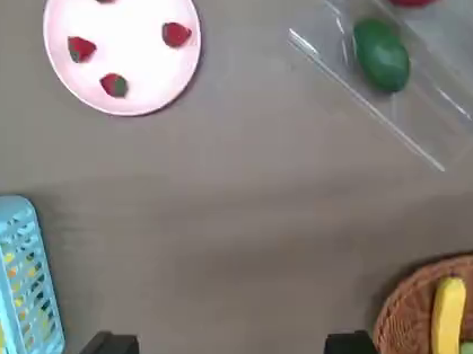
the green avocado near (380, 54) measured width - 5.4cm.
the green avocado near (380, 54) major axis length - 9.7cm.
